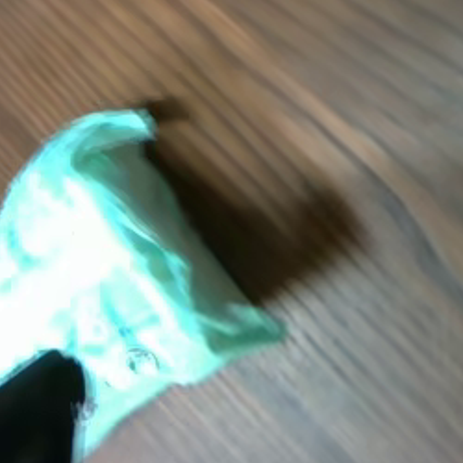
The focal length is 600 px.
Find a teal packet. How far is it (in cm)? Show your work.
Pixel: (91, 280)
Opposite edges: (21, 172), (158, 392)
Size in the image = sqrt((158 - 21)^2 + (392 - 172)^2) = 259 px
Real size ≈ 6.3 cm
Distance from the camera = focal length * real size / size in the image = 600 * 6.3 / 259 = 14.6 cm
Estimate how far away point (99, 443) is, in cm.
20.6
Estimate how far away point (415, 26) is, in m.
0.137
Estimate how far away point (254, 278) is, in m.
0.167
